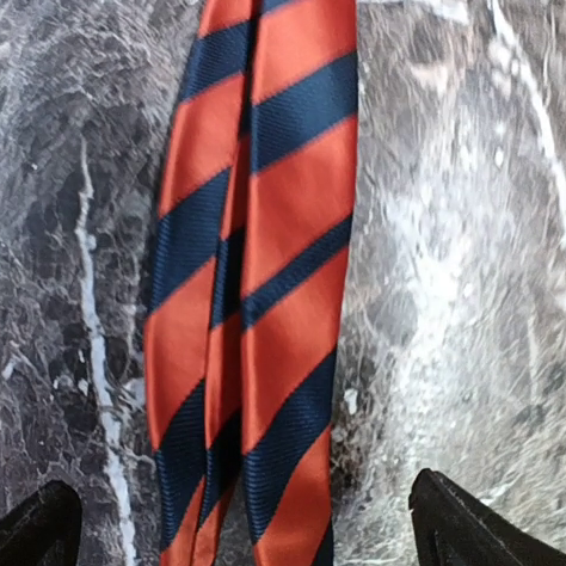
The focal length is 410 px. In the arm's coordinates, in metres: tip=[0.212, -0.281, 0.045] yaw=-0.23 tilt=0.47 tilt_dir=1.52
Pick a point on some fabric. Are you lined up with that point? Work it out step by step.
Fabric: pixel (256, 197)
Spot straight below the gripper: (250, 485)
Error right in the image ≈ 0.003 m
Error up in the image ≈ 0.080 m
Image right, in the arm's axes = (cos(yaw), sin(yaw)) = (cos(-0.23), sin(-0.23)) = (0.974, -0.228)
Image up, in the arm's axes = (-sin(yaw), cos(yaw)) = (0.228, 0.974)
Move = error right * image right + error up * image up = 0.003 * (0.974, -0.228) + 0.080 * (0.228, 0.974) = (0.021, 0.077) m
Goal = tip + move = (0.212, -0.281) + (0.021, 0.077) = (0.233, -0.204) m
Length of the move = sqrt(0.021^2 + 0.077^2) = 0.080 m
Lined up (within 0.02 m)? 0.080 >= 0.02, so no
